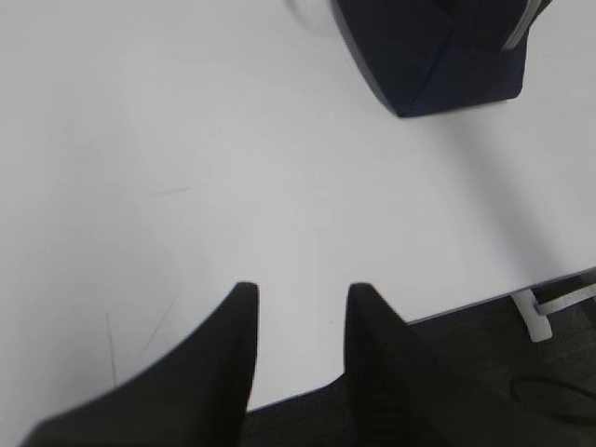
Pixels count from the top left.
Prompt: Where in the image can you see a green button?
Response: no green button in this image

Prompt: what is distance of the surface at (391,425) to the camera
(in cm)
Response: 7.5 cm

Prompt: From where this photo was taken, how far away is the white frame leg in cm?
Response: 116.2 cm

